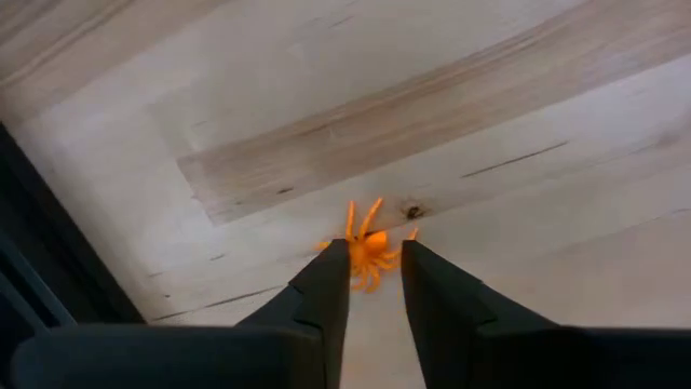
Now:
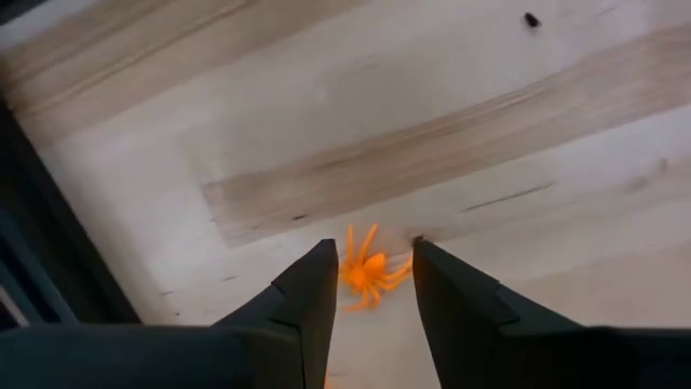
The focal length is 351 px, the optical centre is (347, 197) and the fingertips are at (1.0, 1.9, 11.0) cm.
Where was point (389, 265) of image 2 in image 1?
[389, 242]
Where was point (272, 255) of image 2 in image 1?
[260, 231]
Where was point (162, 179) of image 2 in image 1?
[138, 156]
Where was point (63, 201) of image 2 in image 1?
[41, 184]
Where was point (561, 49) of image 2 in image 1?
out of view
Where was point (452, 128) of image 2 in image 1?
[444, 83]
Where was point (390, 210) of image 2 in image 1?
[381, 178]
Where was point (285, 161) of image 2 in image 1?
[265, 129]
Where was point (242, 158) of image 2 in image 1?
[220, 127]
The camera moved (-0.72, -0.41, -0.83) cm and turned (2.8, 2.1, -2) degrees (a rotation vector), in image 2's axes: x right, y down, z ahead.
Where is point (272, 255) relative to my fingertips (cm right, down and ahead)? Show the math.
Same point in image 1: (260, 231)
Lens distortion: small
With the camera's turn undone = (260, 231) rotated by (-2.8, -2.1, 2) degrees = (244, 245)
Shift in x = 244 - 272 = -28 px
Pixels from centre = 244 - 347 = -103 px
Depth = (focal length * move right - pixels from centre * move ahead) / shift = (351 * (-0.72) - (-103) * (-0.83)) / (-28) = (-252.72 - 85.49) / (-28) = -338.21 / (-28) = 12.1 cm
Right of the camera = (x - centre x) * depth / focal length = (272 - 347) * 12.1 / 351 = -2.6 cm
Down from the camera = (y - centre y) * depth / focal length = (255 - 197) * 12.1 / 351 = 2.0 cm
Offset = (right, down, depth) - fingertips = (-2.6, 2.0, 12.1) - (1.0, 1.9, 11.0) = (-3.6, 0.1, 1.1) cm
Between the fingers? maybe
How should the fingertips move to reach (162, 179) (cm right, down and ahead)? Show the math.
Same point in image 1: (138, 156)
Lens distortion: small
With the camera's turn undone = (138, 156) rotated by (-2.8, -2.1, 2) degrees = (123, 165)
Shift in x = 123 - 162 = -39 px
Pixels from centre = 123 - 347 = -224 px
Depth = (focal length * move right - pixels from centre * move ahead) / shift = (351 * (-0.72) - (-224) * (-0.83)) / (-39) = (-252.72 - 185.92) / (-39) = -438.64 / (-39) = 11.2 cm
Right of the camera = (x - centre x) * depth / focal length = (162 - 347) * 11.2 / 351 = -5.9 cm
Down from the camera = (y - centre y) * depth / focal length = (179 - 197) * 11.2 / 351 = -0.6 cm
Offset = (right, down, depth) - fingertips = (-5.9, -0.6, 11.2) - (1.0, 1.9, 11.0) = (-6.9, -2.5, 0.2) cm
Between the fingers? no
